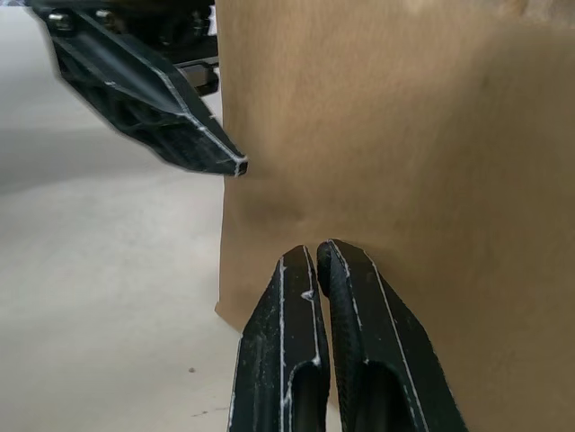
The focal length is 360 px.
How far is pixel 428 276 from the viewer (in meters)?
0.085

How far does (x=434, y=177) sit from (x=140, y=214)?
0.178m

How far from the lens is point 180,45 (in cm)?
13.6

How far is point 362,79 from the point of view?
7.9 centimetres

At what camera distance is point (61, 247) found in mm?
191

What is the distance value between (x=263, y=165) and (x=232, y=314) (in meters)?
0.082

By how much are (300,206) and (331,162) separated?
0.018 meters

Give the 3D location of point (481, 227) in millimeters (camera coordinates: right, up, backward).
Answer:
(42, -2, -75)

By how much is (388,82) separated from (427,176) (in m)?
0.022

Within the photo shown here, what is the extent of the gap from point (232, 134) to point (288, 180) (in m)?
0.024

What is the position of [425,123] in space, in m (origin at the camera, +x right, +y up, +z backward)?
(0.029, 0.019, -0.073)

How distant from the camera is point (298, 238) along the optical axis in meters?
0.106

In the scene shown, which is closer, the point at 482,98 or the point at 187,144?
the point at 482,98

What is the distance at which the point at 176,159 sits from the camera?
10.2 cm

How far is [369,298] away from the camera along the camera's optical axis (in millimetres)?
69

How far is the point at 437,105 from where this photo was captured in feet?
0.233

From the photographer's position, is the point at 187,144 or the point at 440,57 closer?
the point at 440,57

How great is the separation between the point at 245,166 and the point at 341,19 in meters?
0.041

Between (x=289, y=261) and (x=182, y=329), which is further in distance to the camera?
(x=182, y=329)

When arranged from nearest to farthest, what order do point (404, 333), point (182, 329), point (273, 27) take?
point (404, 333), point (273, 27), point (182, 329)

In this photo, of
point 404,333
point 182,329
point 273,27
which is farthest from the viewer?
point 182,329

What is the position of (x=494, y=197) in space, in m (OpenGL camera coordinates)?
(0.043, 0.004, -0.072)

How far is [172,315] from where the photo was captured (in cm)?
16.6
